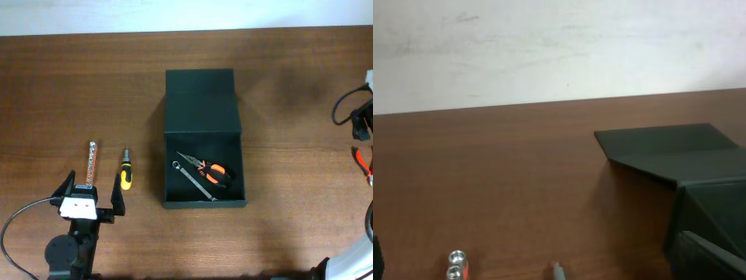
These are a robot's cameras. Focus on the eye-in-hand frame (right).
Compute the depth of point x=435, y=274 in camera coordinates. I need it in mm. 275 mm
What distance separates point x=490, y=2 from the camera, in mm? 535 mm
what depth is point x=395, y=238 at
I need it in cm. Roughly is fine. 31 cm
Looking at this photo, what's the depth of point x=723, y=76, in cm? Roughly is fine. 71 cm
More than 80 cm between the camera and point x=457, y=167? No
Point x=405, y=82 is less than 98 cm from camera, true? Yes
